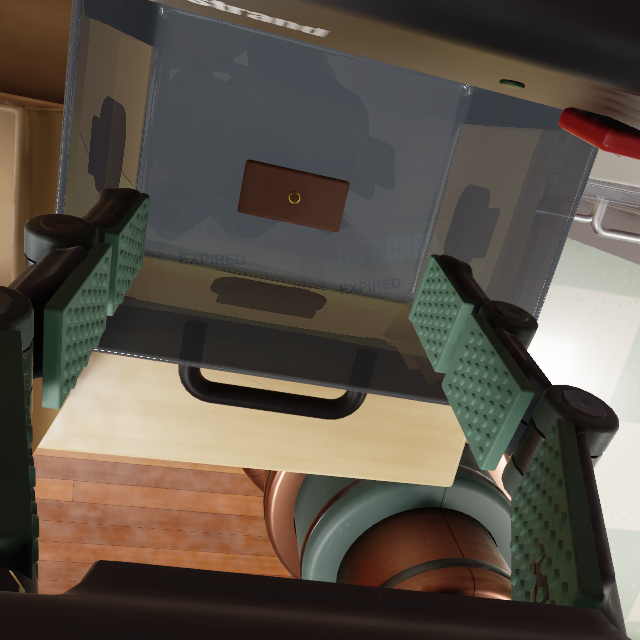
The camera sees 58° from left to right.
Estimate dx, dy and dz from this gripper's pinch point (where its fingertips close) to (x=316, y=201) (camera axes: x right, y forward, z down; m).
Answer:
(0.007, 0.160, -0.057)

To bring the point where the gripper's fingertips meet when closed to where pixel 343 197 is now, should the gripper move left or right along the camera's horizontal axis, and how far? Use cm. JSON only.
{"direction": "right", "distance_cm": 2.2}

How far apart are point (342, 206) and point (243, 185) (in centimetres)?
5.7

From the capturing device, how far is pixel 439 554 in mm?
621

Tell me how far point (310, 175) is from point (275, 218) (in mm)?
31

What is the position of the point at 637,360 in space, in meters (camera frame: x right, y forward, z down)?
(0.751, 1.365, 0.096)

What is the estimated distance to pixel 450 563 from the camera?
0.60m

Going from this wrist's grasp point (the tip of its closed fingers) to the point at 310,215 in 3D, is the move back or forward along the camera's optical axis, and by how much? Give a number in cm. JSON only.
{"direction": "forward", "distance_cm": 16.2}

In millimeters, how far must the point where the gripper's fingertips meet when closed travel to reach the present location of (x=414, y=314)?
46

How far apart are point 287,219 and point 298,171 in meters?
0.03

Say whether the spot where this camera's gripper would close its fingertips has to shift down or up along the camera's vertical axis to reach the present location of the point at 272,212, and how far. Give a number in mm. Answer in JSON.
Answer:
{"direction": "up", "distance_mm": 50}

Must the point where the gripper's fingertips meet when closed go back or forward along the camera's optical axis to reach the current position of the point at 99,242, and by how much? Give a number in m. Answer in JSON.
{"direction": "back", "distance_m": 0.035}

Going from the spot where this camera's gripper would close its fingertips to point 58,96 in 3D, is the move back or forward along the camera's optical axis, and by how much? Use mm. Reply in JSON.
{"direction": "forward", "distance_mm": 149}

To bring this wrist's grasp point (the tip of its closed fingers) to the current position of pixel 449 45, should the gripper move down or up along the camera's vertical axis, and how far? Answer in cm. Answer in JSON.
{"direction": "up", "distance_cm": 4.6}

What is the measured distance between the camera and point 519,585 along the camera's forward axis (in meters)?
0.10

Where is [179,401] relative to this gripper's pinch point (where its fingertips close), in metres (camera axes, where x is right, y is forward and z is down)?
(-0.086, 0.218, 0.066)

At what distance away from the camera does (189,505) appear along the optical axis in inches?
53.20

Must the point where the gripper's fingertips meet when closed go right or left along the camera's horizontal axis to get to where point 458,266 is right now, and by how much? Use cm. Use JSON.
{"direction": "right", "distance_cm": 5.2}

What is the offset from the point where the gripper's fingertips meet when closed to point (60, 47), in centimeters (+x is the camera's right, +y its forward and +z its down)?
(-13.1, 14.1, -13.6)

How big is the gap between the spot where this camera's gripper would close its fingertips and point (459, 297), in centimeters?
4.9
